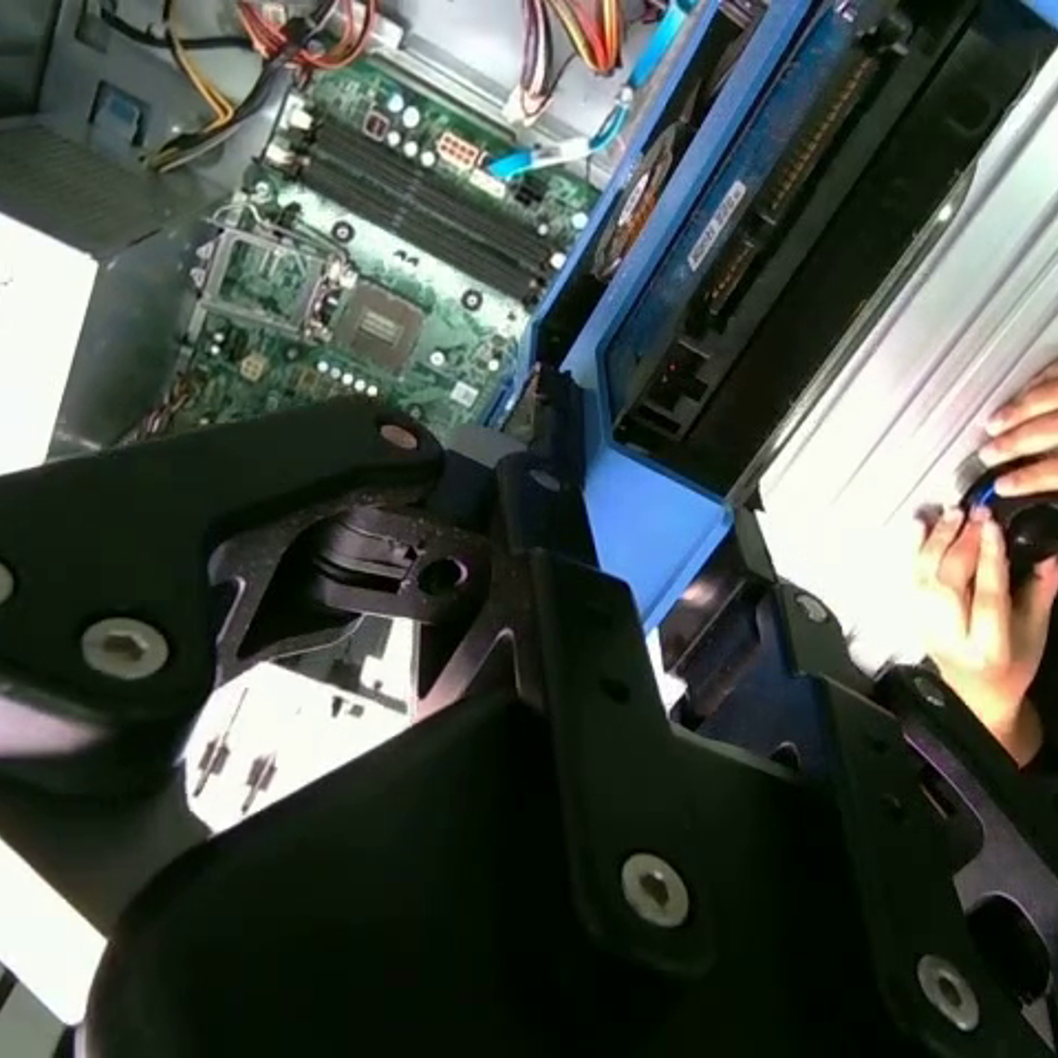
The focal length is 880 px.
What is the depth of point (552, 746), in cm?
7.4
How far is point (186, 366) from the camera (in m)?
0.487
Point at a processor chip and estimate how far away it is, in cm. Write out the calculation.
Position in the image: (378, 325)
Edge pixels: (342, 310), (414, 343)
Apparent span = sqrt((414 - 342)**2 + (343 - 310)**2) = 79 px
Actual span ~ 4.2 cm
Depth = focal length * actual span / apparent span = 880 * 4.2 / 79 = 46.8 cm
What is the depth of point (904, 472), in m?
0.554
